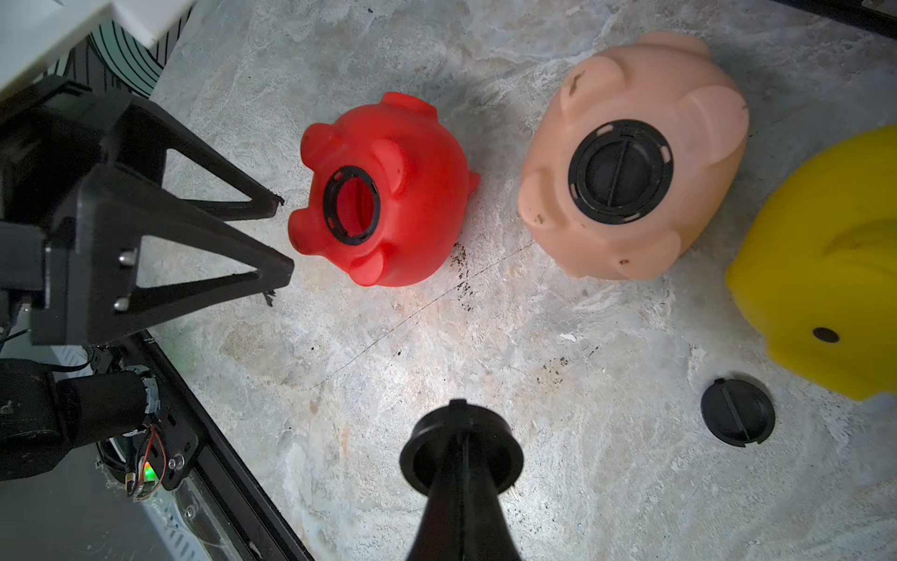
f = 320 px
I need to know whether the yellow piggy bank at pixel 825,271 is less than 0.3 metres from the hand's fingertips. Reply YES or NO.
YES
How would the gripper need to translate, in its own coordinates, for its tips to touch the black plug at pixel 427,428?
0.009 metres to the left, 0.013 metres up, 0.002 metres back
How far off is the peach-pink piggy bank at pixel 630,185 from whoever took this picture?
Roughly 0.147 metres
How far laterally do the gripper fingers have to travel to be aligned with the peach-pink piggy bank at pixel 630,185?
0.080 metres to the right
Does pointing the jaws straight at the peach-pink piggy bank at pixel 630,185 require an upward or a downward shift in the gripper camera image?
Up
